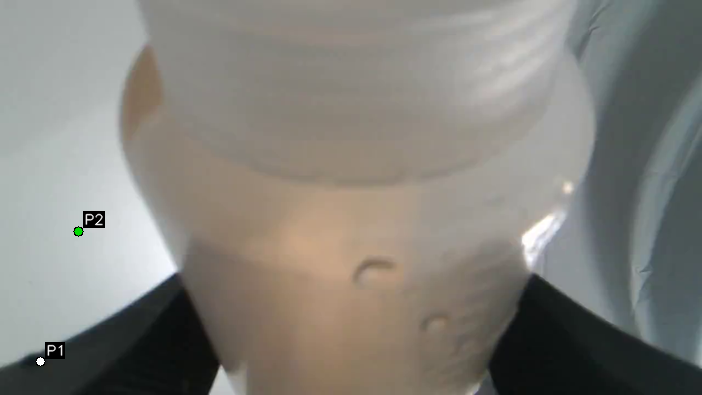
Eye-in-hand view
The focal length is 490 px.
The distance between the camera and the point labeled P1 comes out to 6.9 cm.
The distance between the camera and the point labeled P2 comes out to 27.2 cm.
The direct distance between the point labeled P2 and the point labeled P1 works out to 23.0 cm.
